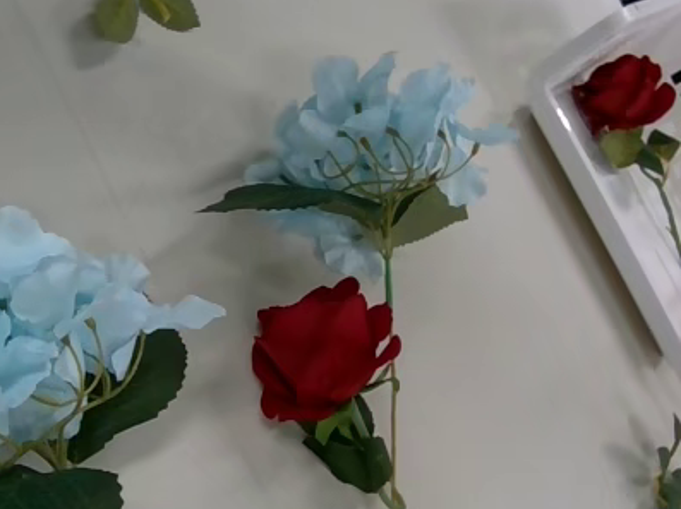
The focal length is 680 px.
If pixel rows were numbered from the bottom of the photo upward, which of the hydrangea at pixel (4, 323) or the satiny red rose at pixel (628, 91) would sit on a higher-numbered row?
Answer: the satiny red rose
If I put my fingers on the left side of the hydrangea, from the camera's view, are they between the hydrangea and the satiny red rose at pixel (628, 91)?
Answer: no
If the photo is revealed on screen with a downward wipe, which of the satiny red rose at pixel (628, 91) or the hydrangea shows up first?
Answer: the satiny red rose
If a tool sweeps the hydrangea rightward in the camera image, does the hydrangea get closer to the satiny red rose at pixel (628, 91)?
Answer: yes
